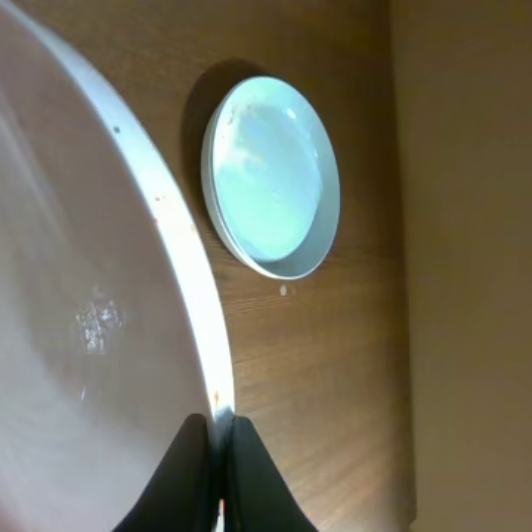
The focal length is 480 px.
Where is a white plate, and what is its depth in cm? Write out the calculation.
Position in the image: (268, 160)
Opposite edges: (271, 77), (271, 277)
Span in pixels = 277 - 77 = 200 px
Real span ≈ 18.8 cm
Depth = focal length × real span / span in pixels = 480 × 18.8 / 200 = 45.1 cm
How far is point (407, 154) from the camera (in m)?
0.687
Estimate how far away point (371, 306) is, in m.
0.616
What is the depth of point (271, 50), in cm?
48.7
